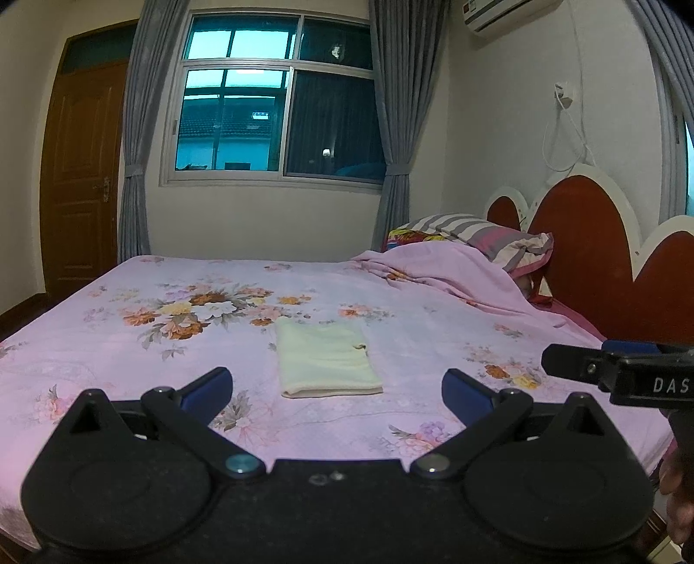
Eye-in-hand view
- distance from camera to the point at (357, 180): 218.9 cm
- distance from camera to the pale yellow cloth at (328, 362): 62.0 cm
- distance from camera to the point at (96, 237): 176.4 cm
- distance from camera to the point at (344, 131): 209.9 cm
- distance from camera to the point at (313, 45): 186.8 cm
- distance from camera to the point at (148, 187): 182.5 cm
